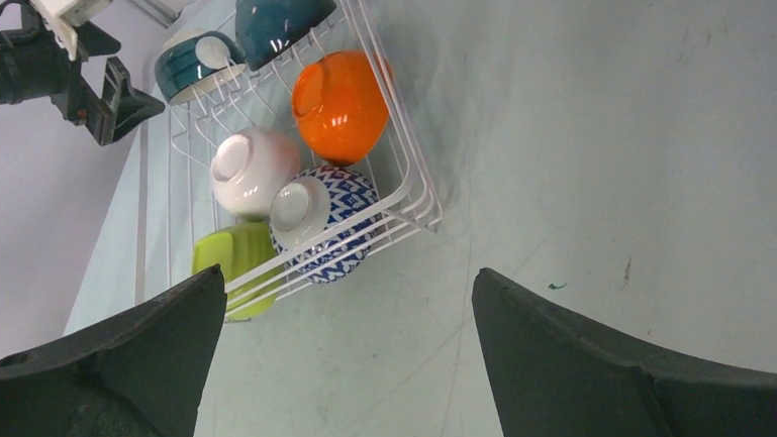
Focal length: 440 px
Compared with the jaws, is the white bowl seen at x=258, y=157 on the left or the right? Answer: Left
Tell me whether the dark blue bowl seen at x=281, y=9 is left or right of the end effector. Answer: Left
Determine the axial distance between the fingertips and the orange bowl seen at x=337, y=100. Answer: 24.8 cm
Does aligning the hand with the orange bowl seen at x=337, y=100 involve moving right? Yes or no? Answer: No
Tell me how much farther the gripper must advance to line up with the dark blue bowl seen at x=281, y=9. Answer: 37.2 cm
